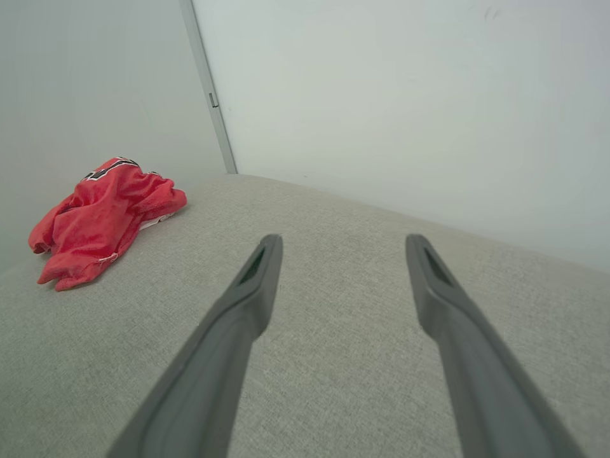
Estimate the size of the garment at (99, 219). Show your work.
Real size ≈ 17.6 cm
Edge pixels: (47, 262), (156, 173)
Apparent size = √((156 − 47)² + (262 − 173)²) = 141 px
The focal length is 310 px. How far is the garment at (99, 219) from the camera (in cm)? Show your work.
Depth = focal length × real size / apparent size = 310 × 17.6 / 141 = 38.7 cm
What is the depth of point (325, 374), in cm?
23.3
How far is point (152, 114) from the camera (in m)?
0.706
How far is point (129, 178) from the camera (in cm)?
42.7
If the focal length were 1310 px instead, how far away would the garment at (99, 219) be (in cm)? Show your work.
Depth = focal length × real size / apparent size = 1310 × 17.6 / 141 = 163.5 cm
